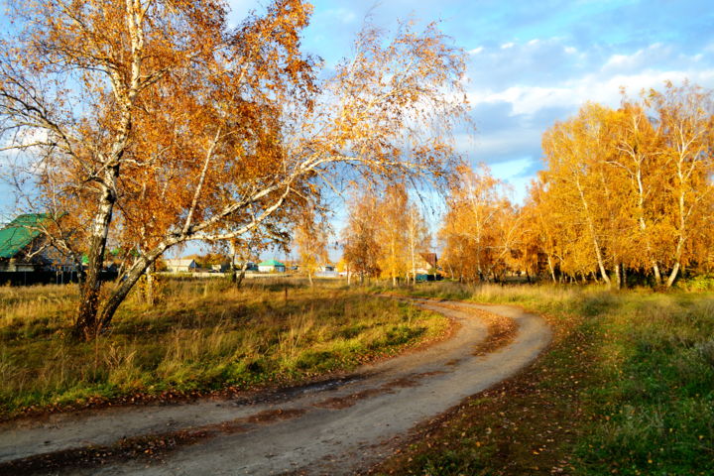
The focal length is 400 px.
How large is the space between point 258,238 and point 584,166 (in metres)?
26.3

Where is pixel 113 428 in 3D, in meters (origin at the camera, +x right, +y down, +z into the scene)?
(-3.81, 2.99, 6.23)

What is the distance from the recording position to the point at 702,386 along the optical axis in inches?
270

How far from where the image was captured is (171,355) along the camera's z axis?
10.0 meters

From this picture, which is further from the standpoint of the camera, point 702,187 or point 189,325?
point 702,187

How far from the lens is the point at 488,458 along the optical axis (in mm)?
4703

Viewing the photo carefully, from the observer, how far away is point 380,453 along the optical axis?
17.6 ft

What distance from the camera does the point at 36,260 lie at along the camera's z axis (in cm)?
3006

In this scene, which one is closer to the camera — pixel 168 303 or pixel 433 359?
pixel 433 359

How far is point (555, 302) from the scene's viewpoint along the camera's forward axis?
2236 cm

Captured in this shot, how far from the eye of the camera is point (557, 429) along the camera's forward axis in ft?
18.5

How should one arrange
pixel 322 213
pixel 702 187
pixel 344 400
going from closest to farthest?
pixel 344 400 < pixel 322 213 < pixel 702 187

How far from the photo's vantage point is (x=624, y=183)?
1130 inches

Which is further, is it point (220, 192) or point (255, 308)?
point (255, 308)

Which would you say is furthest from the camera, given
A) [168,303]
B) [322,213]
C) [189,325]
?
[168,303]

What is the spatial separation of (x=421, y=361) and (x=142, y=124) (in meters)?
9.93

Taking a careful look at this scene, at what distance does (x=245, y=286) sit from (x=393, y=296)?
11.5 meters

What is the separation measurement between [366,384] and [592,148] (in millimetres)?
28427

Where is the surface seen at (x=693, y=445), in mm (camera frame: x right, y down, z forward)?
(3886, 2398, 4594)

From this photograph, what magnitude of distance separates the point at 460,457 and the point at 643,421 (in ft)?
8.91

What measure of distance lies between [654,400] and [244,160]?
1010 centimetres

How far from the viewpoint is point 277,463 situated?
5.11m

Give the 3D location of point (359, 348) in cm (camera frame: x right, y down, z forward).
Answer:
(8, 335, 1207)
